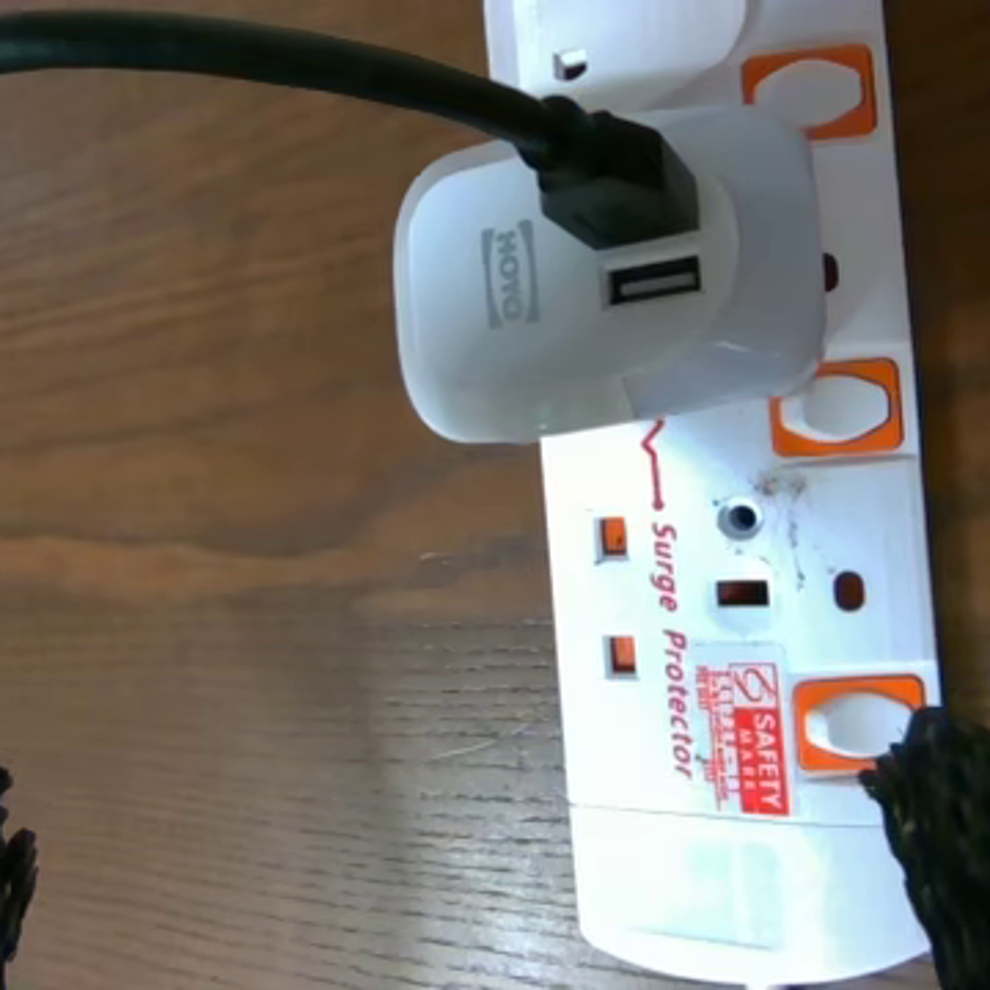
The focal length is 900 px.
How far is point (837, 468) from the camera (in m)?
0.153
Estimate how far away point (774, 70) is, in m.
0.153
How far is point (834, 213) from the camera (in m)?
0.152
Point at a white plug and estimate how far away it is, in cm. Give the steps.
Position in the image: (565, 339)
Edge pixels: (400, 314), (819, 234)
Size in the image = sqrt((819 - 400)^2 + (314 - 234)^2) = 427 px
Actual size: about 6.5 cm
Depth = focal length * actual size / size in the image = 900 * 6.5 / 427 = 13.7 cm
